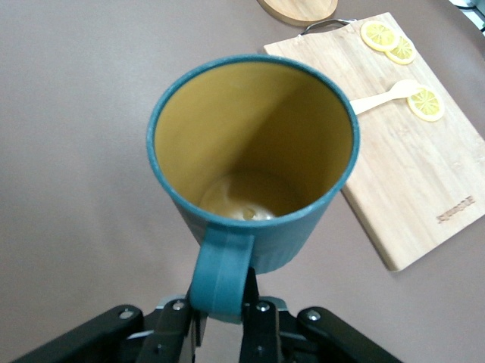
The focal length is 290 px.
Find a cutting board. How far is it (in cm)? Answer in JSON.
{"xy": [413, 190], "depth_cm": 36.8}
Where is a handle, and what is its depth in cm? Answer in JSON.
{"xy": [224, 255], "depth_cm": 10.3}
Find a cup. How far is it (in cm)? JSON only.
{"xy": [253, 138], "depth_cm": 17.4}
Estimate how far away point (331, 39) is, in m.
0.424
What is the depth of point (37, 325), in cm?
25.9
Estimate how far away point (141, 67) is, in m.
0.362
